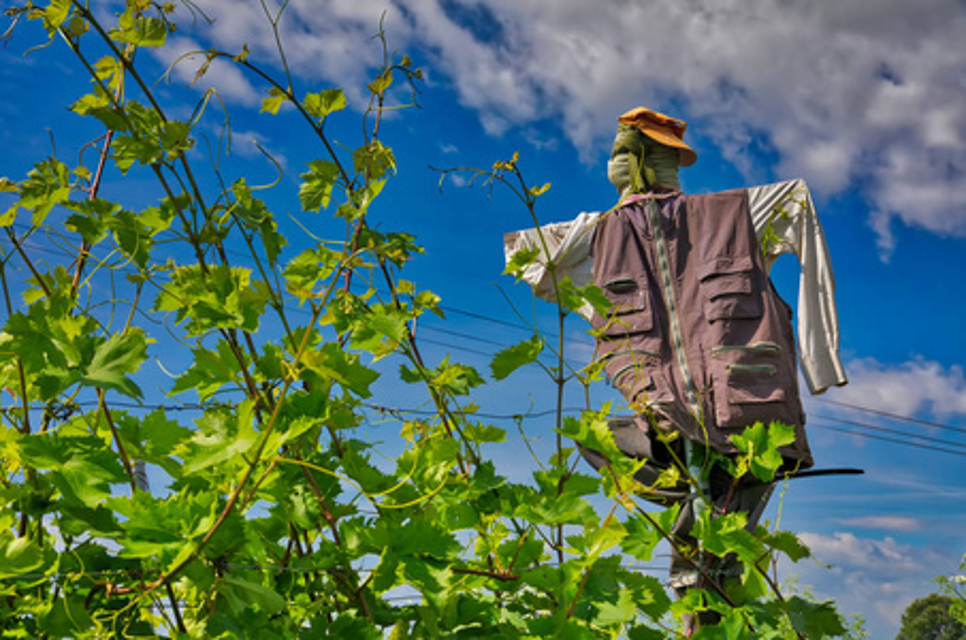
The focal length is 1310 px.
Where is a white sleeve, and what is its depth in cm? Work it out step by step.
Pixel: (815, 282)
Edge pixels: (779, 184), (832, 385)
Size in the image = sqrt((832 - 779)^2 + (385 - 184)^2) = 208 px
Real size ≈ 54.5 cm
Depth = focal length * real size / size in the image = 1310 * 54.5 / 208 = 343.2 cm
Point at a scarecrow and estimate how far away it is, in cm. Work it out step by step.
Pixel: (696, 321)
Edge pixels: (653, 112), (738, 572)
Size in the image = sqrt((738 - 653)^2 + (572 - 112)^2) = 468 px
Real size ≈ 116.0 cm
Depth = focal length * real size / size in the image = 1310 * 116.0 / 468 = 324.7 cm
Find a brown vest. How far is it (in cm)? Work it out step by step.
Pixel: (696, 318)
Edge pixels: (638, 197), (802, 466)
Size in the image = sqrt((802 - 638)^2 + (466 - 197)^2) = 315 px
Real size ≈ 77.1 cm
Depth = focal length * real size / size in the image = 1310 * 77.1 / 315 = 320.6 cm
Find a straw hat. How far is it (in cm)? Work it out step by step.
Pixel: (662, 131)
Edge pixels: (628, 112), (696, 154)
Size in the image = sqrt((696 - 628)^2 + (154 - 112)^2) = 80 px
Real size ≈ 21.6 cm
Depth = focal length * real size / size in the image = 1310 * 21.6 / 80 = 353.7 cm
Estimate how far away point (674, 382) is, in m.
3.19
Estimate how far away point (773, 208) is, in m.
3.46
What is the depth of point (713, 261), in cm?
323.6
